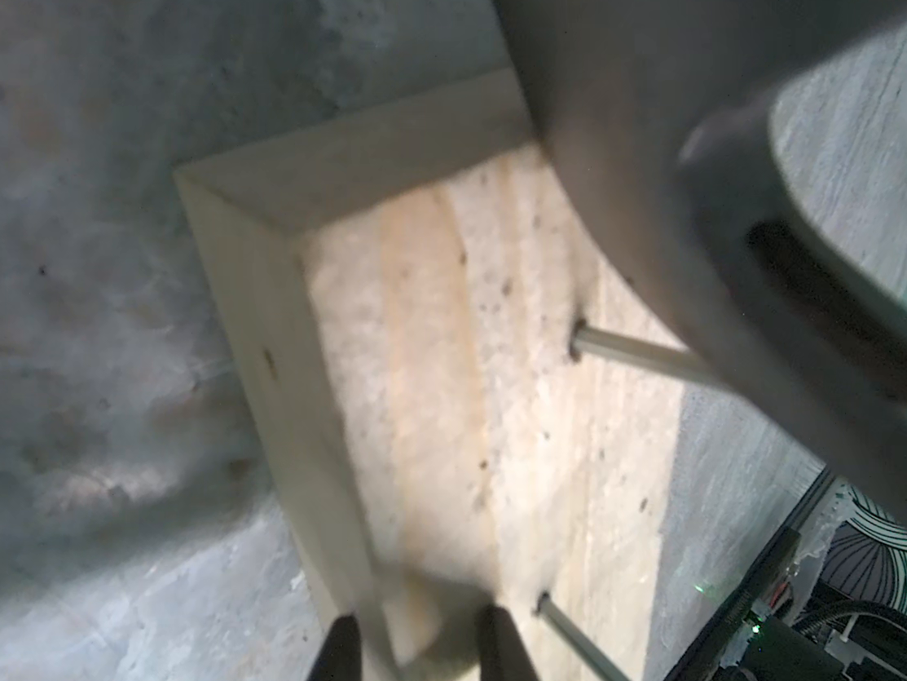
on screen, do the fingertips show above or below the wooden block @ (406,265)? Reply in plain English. In the camera image, the fingertips are below the wooden block @ (406,265).
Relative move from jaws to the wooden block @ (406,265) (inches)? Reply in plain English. Move the gripper 0.0 inches to the left, 2.6 inches up and 0.4 inches back.
